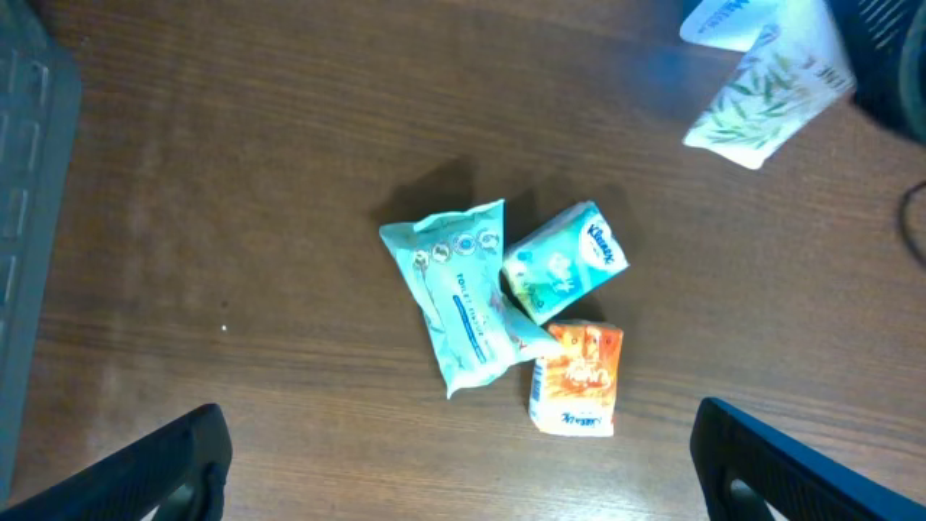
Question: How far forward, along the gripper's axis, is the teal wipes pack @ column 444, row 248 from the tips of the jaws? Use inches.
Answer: 8

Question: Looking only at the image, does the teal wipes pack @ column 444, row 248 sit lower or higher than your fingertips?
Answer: Higher

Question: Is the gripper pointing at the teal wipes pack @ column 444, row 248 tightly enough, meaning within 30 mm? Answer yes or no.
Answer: No

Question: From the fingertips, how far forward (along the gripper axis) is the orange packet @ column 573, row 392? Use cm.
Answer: 17

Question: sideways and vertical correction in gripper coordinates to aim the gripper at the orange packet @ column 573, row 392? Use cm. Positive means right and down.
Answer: (7, 14)

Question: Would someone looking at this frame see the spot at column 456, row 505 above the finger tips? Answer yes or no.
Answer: No

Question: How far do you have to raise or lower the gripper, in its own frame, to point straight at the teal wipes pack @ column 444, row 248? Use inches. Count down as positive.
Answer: 2

